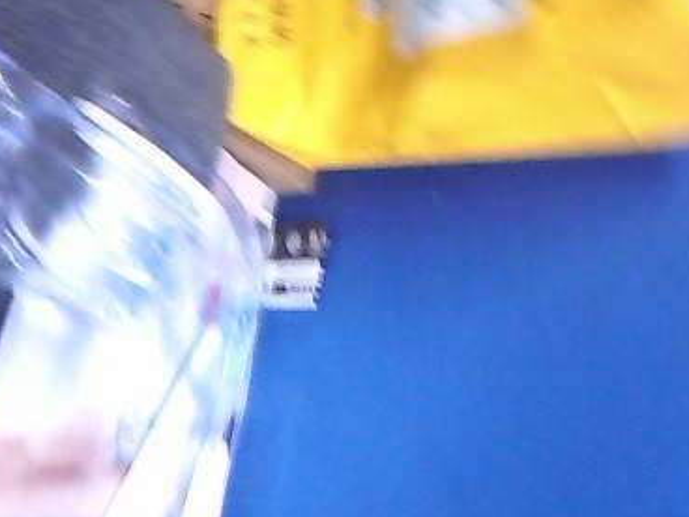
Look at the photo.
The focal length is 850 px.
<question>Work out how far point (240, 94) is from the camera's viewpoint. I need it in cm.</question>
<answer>The depth is 45.7 centimetres.</answer>
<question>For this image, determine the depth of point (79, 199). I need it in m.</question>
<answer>It's 0.336 metres away.</answer>
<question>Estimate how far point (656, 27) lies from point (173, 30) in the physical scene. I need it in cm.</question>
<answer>~20.7 centimetres</answer>
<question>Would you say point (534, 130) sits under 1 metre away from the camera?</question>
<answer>Yes</answer>
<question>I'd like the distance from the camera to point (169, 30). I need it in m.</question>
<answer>It's roughly 0.379 metres from the lens.</answer>
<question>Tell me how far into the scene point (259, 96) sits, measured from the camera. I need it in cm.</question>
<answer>It's roughly 45.6 centimetres from the lens.</answer>
